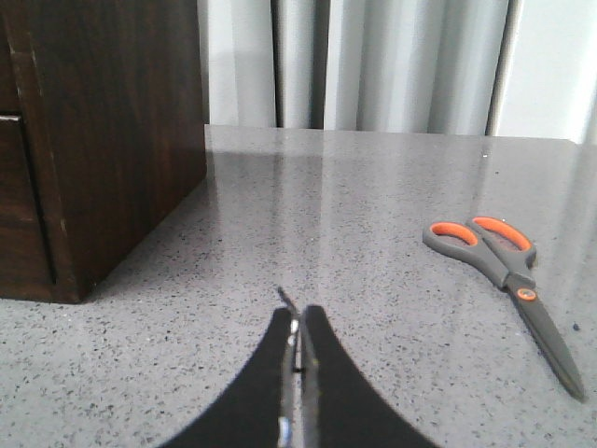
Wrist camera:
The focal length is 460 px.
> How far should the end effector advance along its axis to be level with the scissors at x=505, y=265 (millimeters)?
188 mm or so.
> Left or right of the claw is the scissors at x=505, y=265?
right
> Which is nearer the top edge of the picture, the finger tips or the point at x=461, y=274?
The point at x=461, y=274 is closer to the top edge than the finger tips.
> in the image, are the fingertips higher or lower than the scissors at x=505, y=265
In the image, the fingertips appear lower than the scissors at x=505, y=265.
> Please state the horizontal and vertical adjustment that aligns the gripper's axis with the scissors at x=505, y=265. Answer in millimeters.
It's 144 mm to the right and 76 mm down in the gripper's frame.
